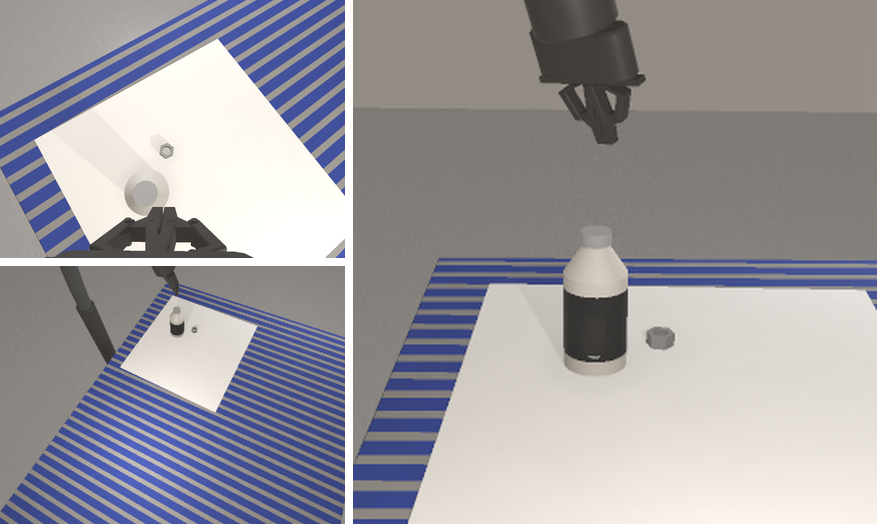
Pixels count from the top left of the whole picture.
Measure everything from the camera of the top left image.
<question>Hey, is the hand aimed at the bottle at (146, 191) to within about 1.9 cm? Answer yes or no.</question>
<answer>no</answer>
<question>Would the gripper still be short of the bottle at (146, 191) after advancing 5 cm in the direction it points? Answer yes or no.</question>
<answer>yes</answer>
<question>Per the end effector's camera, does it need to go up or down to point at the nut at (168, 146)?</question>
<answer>up</answer>
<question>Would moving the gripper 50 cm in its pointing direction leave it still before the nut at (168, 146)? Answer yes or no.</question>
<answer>no</answer>
